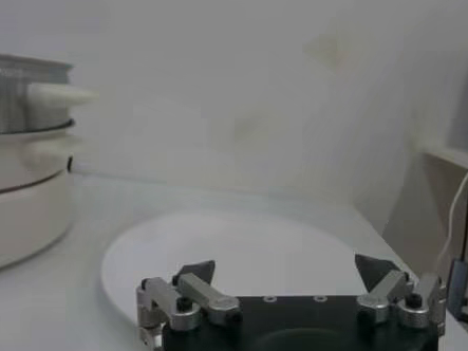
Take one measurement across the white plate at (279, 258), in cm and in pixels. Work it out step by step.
Actual size ≈ 30.2 cm
Edge pixels: (102, 275), (343, 244)
Apparent size = √((343 − 102)² + (275 − 244)²) = 243 px
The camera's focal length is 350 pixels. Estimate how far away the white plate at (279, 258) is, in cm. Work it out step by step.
Distance from the camera = focal length × actual size / apparent size = 350 × 30.2 / 243 = 43.5 cm
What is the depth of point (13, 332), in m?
0.292
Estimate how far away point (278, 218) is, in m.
0.558
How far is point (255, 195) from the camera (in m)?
0.751
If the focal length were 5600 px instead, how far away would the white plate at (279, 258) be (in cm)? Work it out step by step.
Distance from the camera = focal length × actual size / apparent size = 5600 × 30.2 / 243 = 696.0 cm
